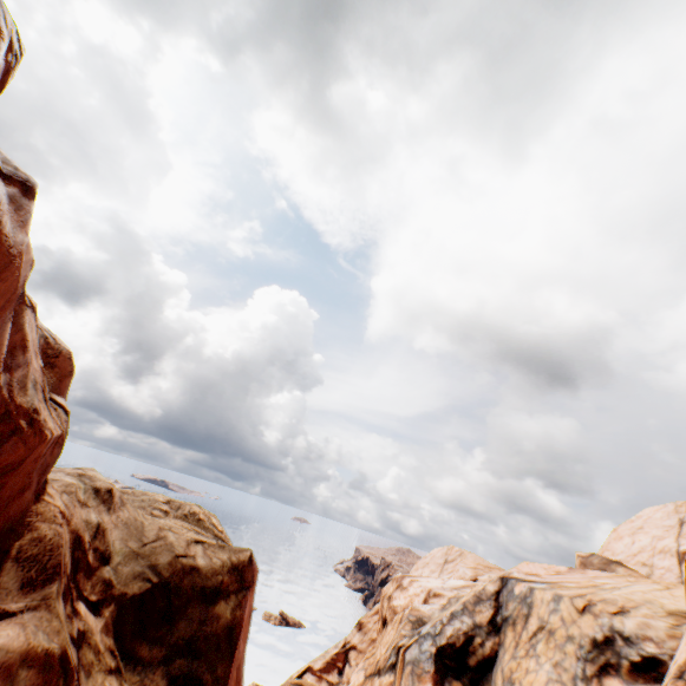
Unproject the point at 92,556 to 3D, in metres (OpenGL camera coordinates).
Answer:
(-6.03, -5.13, -9.41)

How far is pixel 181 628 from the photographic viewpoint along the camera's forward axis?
31.1 feet

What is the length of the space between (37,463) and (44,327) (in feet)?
16.3

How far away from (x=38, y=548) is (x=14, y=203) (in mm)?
6001

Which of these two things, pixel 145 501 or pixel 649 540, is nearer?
pixel 145 501

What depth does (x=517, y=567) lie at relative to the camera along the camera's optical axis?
82.0 ft

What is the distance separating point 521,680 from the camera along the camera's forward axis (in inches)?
709

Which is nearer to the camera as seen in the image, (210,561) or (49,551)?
(49,551)

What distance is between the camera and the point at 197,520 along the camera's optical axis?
614 inches

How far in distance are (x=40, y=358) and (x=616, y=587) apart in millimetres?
27092

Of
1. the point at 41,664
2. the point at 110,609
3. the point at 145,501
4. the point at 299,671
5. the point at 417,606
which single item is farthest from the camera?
the point at 299,671

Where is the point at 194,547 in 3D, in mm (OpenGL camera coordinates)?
(-4507, -6179, -11789)

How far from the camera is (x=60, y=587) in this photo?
725cm

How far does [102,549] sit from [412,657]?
20.3 metres

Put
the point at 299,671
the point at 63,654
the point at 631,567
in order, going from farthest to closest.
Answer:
1. the point at 299,671
2. the point at 631,567
3. the point at 63,654

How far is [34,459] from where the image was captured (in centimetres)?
726

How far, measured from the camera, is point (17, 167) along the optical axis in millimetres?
5830

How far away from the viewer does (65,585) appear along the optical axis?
25.9 ft

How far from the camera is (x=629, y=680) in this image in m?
15.0

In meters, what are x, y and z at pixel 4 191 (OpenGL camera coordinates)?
(-4.57, 2.06, -5.15)

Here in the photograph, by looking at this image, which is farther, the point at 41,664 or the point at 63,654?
the point at 63,654

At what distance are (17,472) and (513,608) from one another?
24.5 m

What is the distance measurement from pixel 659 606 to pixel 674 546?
2644 centimetres
